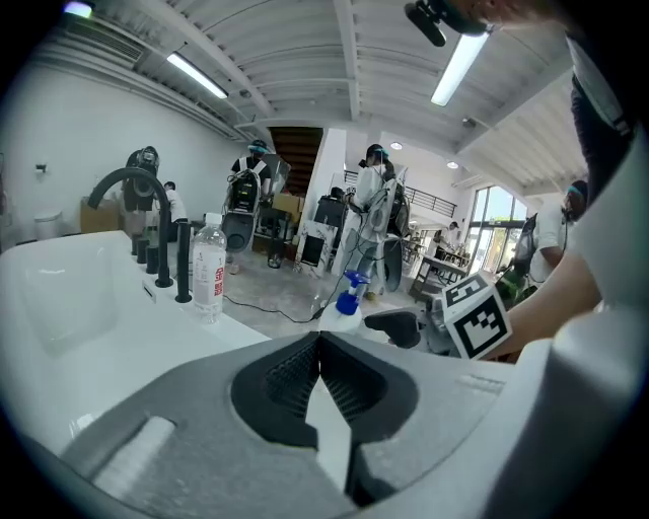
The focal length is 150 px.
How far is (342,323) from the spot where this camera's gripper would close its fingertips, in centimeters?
10.3

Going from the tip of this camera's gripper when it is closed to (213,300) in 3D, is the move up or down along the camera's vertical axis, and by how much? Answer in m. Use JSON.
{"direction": "down", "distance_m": 0.034}

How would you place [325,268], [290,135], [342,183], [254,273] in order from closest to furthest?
[254,273] → [325,268] → [290,135] → [342,183]

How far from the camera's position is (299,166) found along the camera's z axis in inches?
143.34

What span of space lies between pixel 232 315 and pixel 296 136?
12.212 ft

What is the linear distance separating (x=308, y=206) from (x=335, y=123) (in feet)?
5.27

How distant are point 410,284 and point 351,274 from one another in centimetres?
287.6

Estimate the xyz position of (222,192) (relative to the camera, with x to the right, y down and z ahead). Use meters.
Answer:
(-2.777, -1.838, 3.618)

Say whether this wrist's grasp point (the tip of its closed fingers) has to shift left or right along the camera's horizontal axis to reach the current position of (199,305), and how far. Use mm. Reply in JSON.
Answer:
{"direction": "left", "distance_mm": 266}

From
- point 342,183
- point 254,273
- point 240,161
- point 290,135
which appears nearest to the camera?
point 240,161

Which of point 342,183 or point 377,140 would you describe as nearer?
point 377,140

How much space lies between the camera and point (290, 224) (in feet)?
9.05

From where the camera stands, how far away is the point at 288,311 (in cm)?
135.6

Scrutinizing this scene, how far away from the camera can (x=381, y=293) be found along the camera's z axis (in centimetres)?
230.0

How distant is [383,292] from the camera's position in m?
2.35

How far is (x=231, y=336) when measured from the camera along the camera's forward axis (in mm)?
282

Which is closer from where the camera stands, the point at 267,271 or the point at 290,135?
the point at 267,271

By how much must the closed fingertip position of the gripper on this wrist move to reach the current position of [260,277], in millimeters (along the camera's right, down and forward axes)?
(-804, 187, 1745)

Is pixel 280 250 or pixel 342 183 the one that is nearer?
pixel 280 250

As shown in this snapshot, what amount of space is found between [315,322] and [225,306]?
797 mm

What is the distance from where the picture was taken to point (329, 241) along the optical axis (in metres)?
2.22

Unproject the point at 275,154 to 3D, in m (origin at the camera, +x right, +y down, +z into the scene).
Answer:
(-0.984, -2.147, 2.744)

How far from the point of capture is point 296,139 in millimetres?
2958

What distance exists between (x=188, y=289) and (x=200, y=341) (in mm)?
148

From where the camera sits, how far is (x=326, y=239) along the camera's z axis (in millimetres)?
2203

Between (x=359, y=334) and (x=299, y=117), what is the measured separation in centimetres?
350.3

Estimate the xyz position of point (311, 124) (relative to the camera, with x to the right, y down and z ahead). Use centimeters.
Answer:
(-21.1, -254.1, 235.3)
